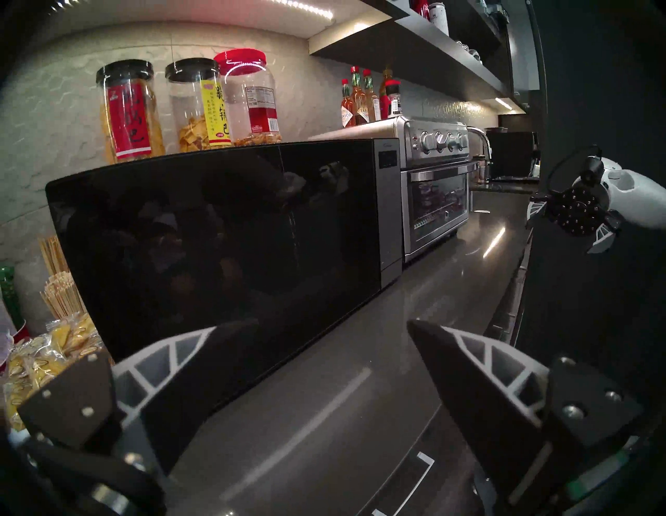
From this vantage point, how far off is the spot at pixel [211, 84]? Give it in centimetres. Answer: Relative to the camera, the spot at pixel [211, 84] sits at a depth of 38.0 cm.
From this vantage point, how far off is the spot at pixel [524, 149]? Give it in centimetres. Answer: Relative to the camera, the spot at pixel [524, 149] sits at a depth of 160.1 cm.
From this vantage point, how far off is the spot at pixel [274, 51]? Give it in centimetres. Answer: Relative to the camera, the spot at pixel [274, 51] sits at a depth of 64.8 cm.
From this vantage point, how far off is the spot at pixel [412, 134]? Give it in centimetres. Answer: Relative to the camera, the spot at pixel [412, 134] sits at a depth of 51.1 cm.
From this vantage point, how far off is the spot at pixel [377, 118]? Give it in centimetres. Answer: Relative to the camera, the spot at pixel [377, 118] sits at a depth of 72.7 cm.
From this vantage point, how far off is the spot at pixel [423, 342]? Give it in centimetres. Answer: Relative to the camera, the spot at pixel [423, 342] sits at a depth of 9.5 cm.
